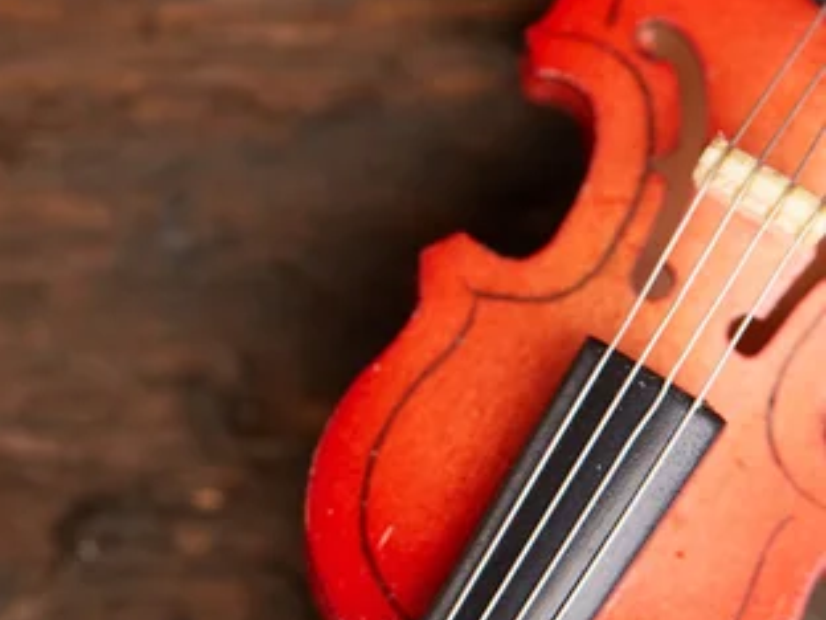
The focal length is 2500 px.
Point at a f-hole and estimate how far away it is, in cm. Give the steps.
Position in the image: (679, 157)
Edges: (660, 300), (684, 33)
Size in pixels = √((684 - 660)² + (300 - 33)²) = 268 px
Actual size ≈ 1.9 cm
Distance = focal length × actual size / size in pixels = 2500 × 1.9 / 268 = 17.7 cm
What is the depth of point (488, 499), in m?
0.178
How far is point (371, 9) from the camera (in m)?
0.206
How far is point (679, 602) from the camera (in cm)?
17.9
